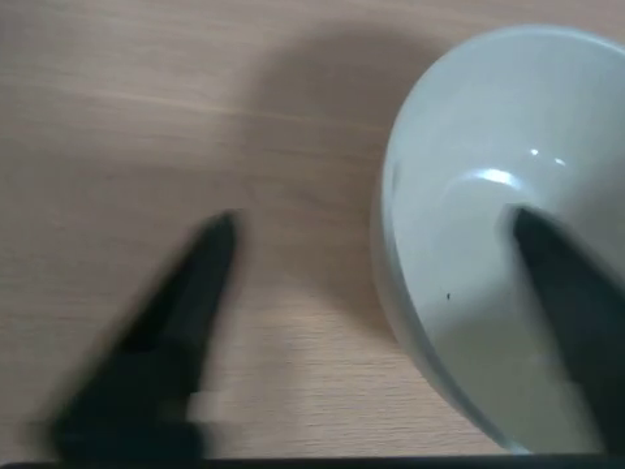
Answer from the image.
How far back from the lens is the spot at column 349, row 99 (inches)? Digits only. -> 6.7
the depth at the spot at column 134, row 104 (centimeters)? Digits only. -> 15.2
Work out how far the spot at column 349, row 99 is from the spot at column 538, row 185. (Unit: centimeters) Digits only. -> 8.5
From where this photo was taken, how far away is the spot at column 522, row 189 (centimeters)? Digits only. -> 16.8
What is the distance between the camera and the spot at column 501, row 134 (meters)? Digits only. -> 0.158
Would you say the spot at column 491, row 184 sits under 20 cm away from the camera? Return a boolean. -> True
